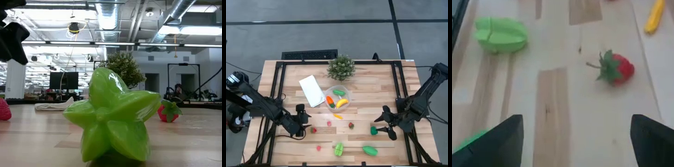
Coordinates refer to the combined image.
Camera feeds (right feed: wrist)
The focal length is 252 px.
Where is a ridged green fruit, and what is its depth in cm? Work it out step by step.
Pixel: (501, 34)
Opposite edges: (474, 34), (526, 34)
Span in the image = 526 - 474 = 52 px
True span ≈ 7.2 cm
Depth = focal length × true span / span in the image = 252 × 7.2 / 52 = 34.9 cm
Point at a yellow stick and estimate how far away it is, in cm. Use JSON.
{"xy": [655, 13], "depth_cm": 32.0}
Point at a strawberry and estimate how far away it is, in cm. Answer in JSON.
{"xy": [613, 68], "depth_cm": 26.6}
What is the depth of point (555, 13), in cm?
37.9
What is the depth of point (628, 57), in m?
0.302
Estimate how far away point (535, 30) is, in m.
0.368
